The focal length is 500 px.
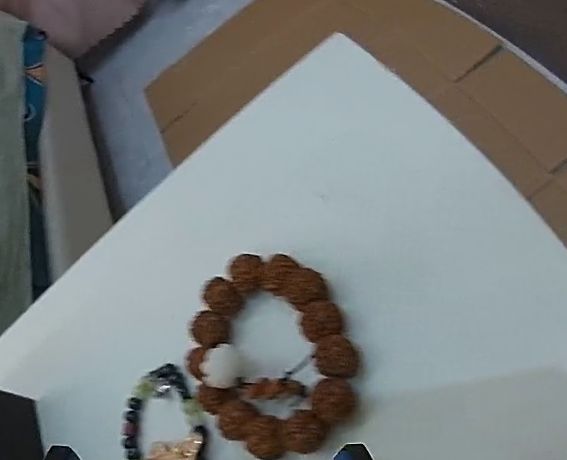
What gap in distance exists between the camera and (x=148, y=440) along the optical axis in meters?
0.233

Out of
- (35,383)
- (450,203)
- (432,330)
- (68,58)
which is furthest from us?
(68,58)

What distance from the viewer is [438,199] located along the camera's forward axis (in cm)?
21.0

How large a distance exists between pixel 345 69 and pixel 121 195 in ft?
3.167

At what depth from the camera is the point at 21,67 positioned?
1.067 metres

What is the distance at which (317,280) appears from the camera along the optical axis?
0.212m

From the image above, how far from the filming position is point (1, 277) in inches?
21.49

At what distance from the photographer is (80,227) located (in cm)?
80.6

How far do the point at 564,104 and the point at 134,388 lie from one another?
2.399 ft

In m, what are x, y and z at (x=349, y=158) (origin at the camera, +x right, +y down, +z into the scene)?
(0.033, -0.036, 0.248)

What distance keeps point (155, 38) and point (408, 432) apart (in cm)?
152.8

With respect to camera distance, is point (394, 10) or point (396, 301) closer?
point (396, 301)

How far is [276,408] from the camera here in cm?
20.2

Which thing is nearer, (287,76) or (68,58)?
(287,76)

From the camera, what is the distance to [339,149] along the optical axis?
0.833ft

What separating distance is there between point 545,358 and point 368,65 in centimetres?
18.1

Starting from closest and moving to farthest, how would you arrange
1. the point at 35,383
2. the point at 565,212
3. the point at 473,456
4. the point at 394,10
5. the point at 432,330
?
the point at 473,456 → the point at 432,330 → the point at 35,383 → the point at 565,212 → the point at 394,10

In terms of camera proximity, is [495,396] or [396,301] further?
[396,301]

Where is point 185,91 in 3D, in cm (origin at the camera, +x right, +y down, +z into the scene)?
(-23.3, -35.7, 120.7)

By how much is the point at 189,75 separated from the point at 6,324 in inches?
35.32

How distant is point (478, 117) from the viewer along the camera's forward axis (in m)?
0.743

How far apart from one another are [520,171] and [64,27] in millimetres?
1413

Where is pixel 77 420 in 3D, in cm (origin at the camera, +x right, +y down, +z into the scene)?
(-12.5, 11.4, 26.7)
